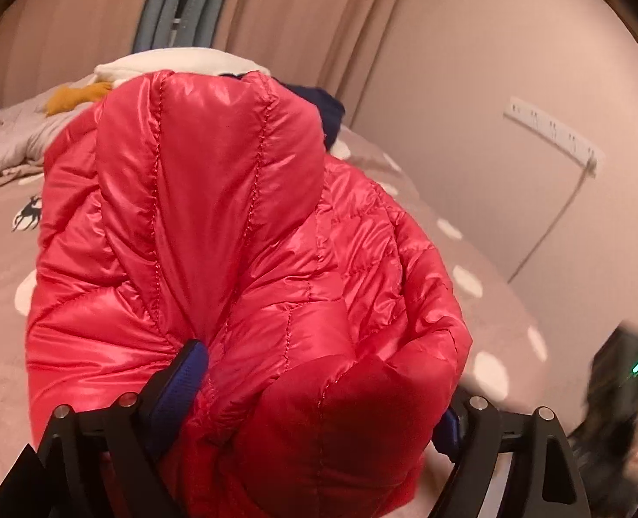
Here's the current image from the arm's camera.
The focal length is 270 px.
Q: Which is nearer to us in this shot, the spot at pixel (105, 417) or the spot at pixel (411, 171)? Use a full sentence.
A: From the camera's viewpoint, the closer of the spot at pixel (105, 417) and the spot at pixel (411, 171) is the spot at pixel (105, 417).
Q: Order the spot at pixel (447, 83) and the spot at pixel (535, 311) by distance to the camera: which is closest? Use a full sentence.
A: In the comparison between the spot at pixel (447, 83) and the spot at pixel (535, 311), the closer to the camera is the spot at pixel (535, 311).
Q: The spot at pixel (353, 102) is how far from the spot at pixel (447, 83)? No need to be exact. Use a full sentence.
A: The Euclidean distance from the spot at pixel (447, 83) to the spot at pixel (353, 102) measures 0.60 metres.
Q: What's the depth of the spot at pixel (353, 102) in this frame? No need to be exact. Use a full sentence.
A: The photo places the spot at pixel (353, 102) at a depth of 1.34 metres.
Q: Depth of the spot at pixel (382, 178) from the viewer? No need to be exact. Use a full sentence.
A: Relative to the camera, the spot at pixel (382, 178) sits at a depth of 0.66 metres.
Q: Let me check the distance from the spot at pixel (105, 417) to the spot at pixel (411, 171). No need to be exact. Use a full sentence.
A: A straight line from the spot at pixel (105, 417) to the spot at pixel (411, 171) would be 1.28 metres long.
Q: Is the spot at pixel (298, 81) less than 0.6 metres from the camera? True or false?
A: False
